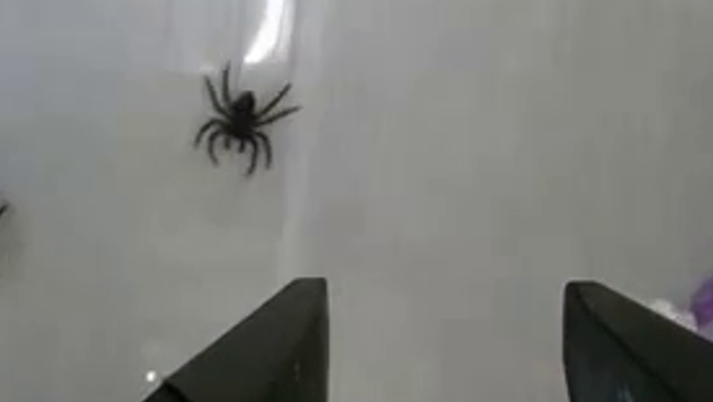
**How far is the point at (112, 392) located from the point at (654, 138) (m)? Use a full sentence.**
The direct distance between the point at (112, 392) and the point at (654, 138) works out to 0.209 m.

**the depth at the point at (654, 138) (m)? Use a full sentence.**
Relative to the camera, the point at (654, 138) sits at a depth of 0.309 m.

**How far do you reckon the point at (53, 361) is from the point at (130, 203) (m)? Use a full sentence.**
Going straight from the point at (53, 361) to the point at (130, 203) covers 0.053 m.

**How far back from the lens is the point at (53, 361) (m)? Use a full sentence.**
The depth of the point at (53, 361) is 0.258 m.

